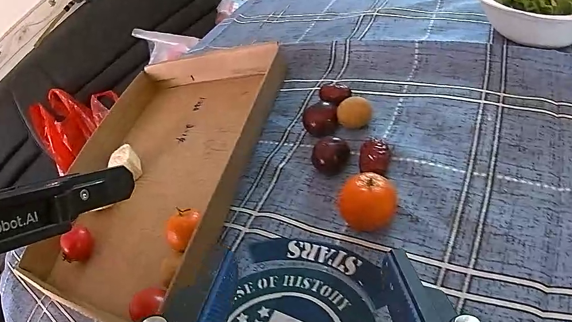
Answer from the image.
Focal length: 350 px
**Which way should the small red tomato @ x=146, y=302 slide to reach the nearer side edge of the photo, right or left?**
left

**If you widened the canvas to add room next to the orange @ x=366, y=201 on the side away from the small red tomato @ x=146, y=302, which edge would you extend, left or right?**
right

